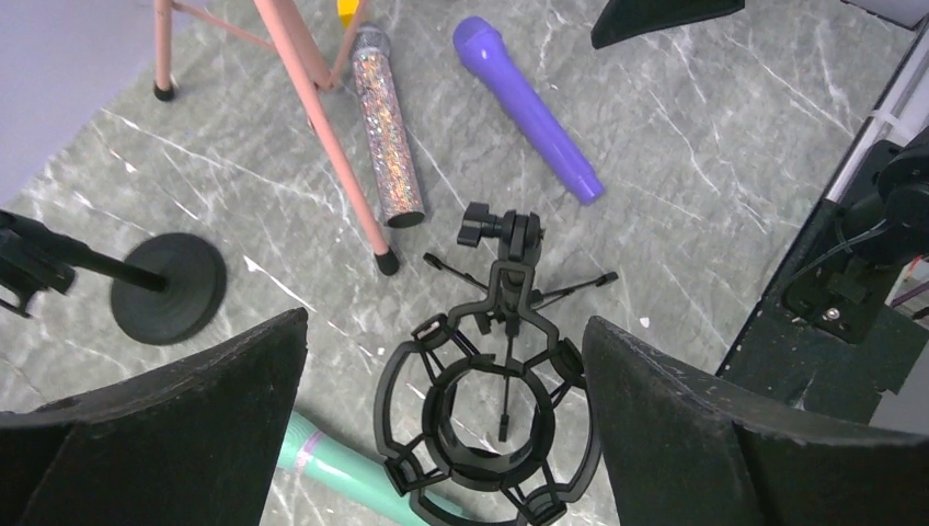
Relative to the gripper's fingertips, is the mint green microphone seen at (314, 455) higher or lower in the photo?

Lower

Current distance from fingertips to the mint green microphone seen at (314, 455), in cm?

About 30cm

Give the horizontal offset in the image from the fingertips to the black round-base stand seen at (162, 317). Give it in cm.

28cm to the left

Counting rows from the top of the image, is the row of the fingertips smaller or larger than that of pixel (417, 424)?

Smaller

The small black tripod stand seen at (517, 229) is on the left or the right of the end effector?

Right

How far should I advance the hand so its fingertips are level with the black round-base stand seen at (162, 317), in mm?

About 163mm

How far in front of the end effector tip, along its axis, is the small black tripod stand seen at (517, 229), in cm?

About 6cm

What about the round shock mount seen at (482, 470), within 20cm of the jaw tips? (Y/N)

Y

